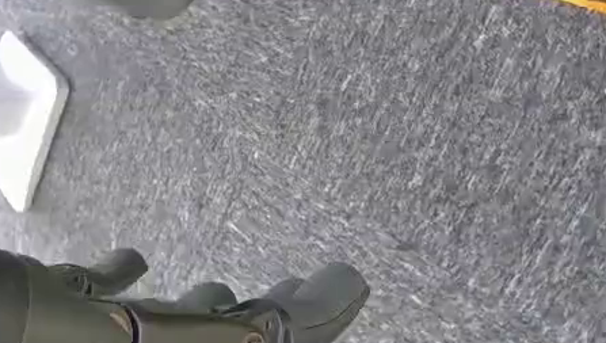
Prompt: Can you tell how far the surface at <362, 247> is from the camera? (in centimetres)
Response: ~76.0 cm

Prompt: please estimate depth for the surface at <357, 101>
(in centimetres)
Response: ~75.7 cm

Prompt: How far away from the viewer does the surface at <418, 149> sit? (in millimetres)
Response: ~713 mm

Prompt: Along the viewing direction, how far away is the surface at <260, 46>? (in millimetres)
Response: ~841 mm

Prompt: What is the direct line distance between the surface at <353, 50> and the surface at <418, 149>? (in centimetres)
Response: ~15.2 cm

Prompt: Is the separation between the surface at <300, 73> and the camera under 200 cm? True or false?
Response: True

